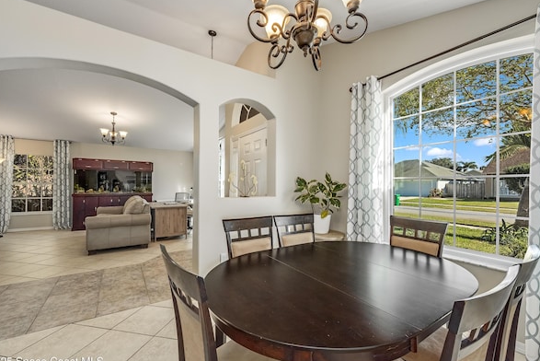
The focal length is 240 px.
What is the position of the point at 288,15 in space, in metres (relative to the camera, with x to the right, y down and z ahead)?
(0.12, -1.02, 1.46)

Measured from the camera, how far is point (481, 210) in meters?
2.11

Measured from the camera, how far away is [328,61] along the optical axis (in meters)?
3.32

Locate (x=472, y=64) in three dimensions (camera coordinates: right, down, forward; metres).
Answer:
(1.86, -1.07, 2.15)

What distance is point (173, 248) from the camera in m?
4.92

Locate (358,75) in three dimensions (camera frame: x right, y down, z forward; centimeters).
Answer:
(111, -131, 295)

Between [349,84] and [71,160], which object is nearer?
[349,84]

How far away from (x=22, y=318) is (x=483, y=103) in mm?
4689

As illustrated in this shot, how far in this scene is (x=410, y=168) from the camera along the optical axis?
8.51ft

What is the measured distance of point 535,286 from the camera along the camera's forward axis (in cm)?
160

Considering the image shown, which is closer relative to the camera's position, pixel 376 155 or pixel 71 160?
pixel 376 155

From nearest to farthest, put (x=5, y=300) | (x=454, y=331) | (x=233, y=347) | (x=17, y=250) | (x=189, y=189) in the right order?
(x=454, y=331) < (x=233, y=347) < (x=5, y=300) < (x=17, y=250) < (x=189, y=189)

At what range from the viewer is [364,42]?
2.88 meters

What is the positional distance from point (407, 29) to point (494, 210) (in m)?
1.99

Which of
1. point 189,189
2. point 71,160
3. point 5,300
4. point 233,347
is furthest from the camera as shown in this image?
point 189,189

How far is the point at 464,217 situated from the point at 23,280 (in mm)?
5262

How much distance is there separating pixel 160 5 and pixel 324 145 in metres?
2.48

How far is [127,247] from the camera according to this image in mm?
4960

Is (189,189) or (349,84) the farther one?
(189,189)

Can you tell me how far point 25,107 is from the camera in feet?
15.8

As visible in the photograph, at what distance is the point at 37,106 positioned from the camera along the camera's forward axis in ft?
15.7

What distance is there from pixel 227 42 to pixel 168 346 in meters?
3.74

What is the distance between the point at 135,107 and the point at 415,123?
5127 millimetres
